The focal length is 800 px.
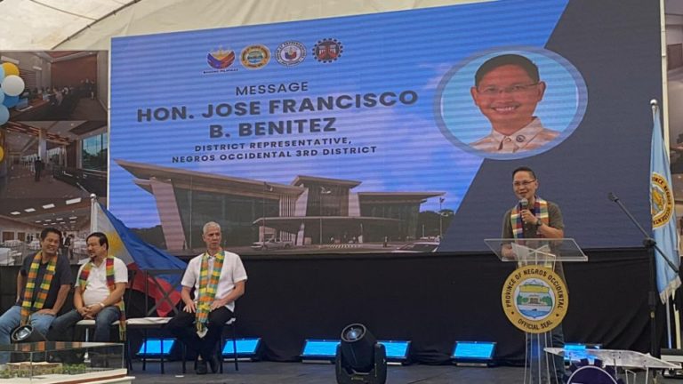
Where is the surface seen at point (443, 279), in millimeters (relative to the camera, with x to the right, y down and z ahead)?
(763, 656, 6020)

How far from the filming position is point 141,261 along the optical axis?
6633mm

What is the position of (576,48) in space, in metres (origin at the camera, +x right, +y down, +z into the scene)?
(1.78, -1.08, 6.07)

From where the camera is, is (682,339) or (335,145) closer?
(682,339)

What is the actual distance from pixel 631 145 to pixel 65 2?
5.42 meters

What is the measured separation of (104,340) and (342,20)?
3209mm

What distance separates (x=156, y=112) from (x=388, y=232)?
7.75 feet

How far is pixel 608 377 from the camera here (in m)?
3.20

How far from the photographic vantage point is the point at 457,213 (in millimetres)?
6215

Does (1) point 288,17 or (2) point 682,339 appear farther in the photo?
(1) point 288,17

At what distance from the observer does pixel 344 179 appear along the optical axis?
6527mm

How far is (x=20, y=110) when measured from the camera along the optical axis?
7461 mm

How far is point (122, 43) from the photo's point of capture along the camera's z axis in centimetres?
731

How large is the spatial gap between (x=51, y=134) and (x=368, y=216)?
3.16 meters

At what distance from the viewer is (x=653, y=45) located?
5832 mm

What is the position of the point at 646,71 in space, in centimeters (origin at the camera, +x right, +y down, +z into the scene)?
(222, -87, 583)

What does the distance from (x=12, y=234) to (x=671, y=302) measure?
556 centimetres

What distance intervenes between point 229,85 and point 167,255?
5.08ft

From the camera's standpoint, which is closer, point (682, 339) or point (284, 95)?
point (682, 339)

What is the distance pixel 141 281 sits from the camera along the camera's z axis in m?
6.62

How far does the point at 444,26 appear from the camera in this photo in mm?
6410
